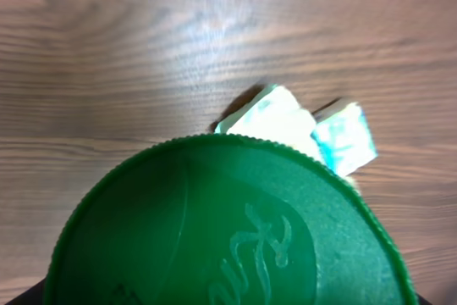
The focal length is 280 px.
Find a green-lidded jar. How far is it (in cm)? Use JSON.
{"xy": [227, 229], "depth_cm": 5.8}
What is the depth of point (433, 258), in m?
0.43
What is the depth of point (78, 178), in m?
0.28
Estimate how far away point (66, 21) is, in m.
0.23
